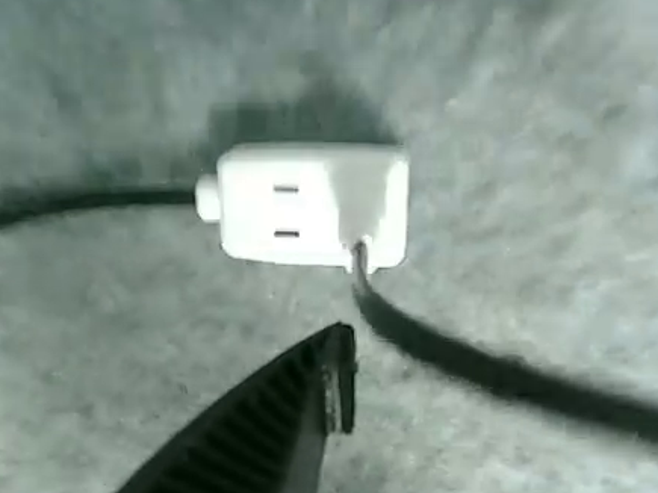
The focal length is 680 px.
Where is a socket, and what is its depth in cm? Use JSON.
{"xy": [307, 209], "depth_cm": 17.1}
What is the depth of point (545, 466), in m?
0.217
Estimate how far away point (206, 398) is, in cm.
21.2
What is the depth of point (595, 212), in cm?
19.4
